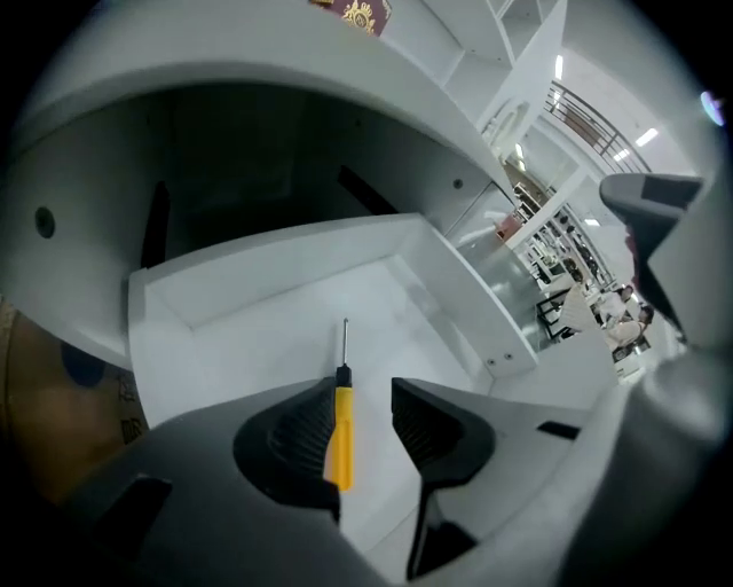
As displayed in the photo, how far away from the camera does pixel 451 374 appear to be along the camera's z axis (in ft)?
0.70

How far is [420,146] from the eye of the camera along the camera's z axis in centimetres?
22.2

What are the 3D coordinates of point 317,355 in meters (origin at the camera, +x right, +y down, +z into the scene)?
(-0.048, 0.064, 0.167)

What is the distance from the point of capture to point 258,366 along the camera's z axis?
0.14 meters

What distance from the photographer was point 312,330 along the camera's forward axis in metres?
0.18

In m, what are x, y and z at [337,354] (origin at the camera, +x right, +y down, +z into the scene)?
(-0.030, 0.065, 0.175)

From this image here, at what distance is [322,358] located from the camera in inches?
6.59

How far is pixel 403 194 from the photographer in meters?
0.28

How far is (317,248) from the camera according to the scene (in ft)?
0.54

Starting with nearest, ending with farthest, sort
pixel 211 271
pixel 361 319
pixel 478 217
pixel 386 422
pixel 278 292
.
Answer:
pixel 211 271 < pixel 386 422 < pixel 278 292 < pixel 361 319 < pixel 478 217

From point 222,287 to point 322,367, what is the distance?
118 mm

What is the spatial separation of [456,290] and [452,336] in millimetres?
72

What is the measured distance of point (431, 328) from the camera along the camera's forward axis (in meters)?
0.24

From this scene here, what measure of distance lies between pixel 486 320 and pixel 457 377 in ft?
0.31

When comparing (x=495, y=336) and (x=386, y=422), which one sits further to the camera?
(x=495, y=336)

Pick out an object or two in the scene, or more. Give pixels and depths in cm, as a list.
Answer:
- screwdriver [340,441]: 11.7 cm

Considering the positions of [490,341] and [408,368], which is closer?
[408,368]

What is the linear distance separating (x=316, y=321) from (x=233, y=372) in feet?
0.32
